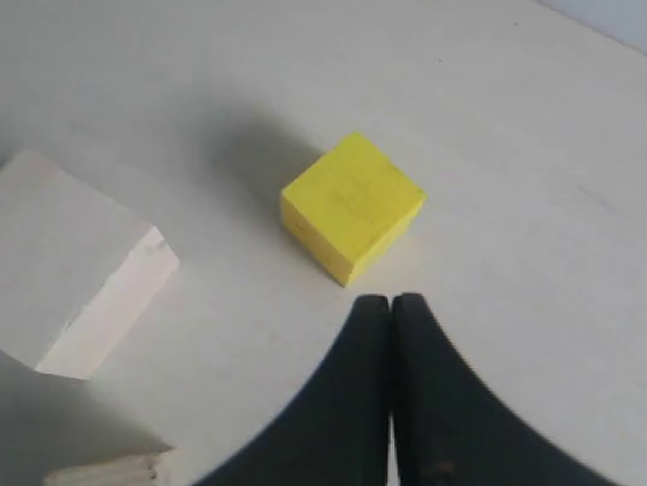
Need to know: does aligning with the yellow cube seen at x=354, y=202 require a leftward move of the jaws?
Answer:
Yes
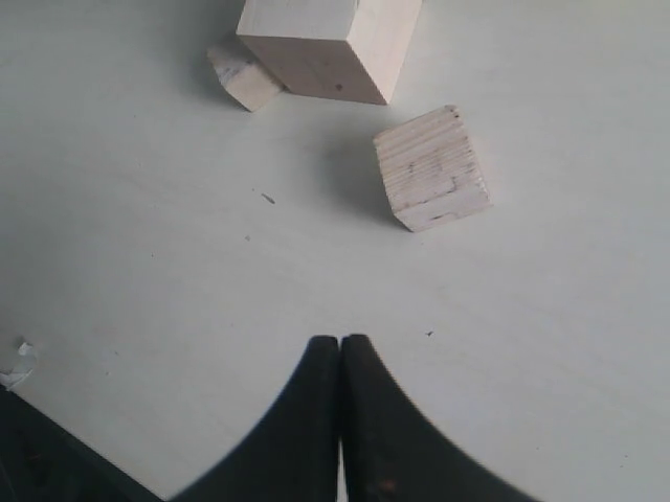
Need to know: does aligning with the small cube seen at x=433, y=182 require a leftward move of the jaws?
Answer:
No
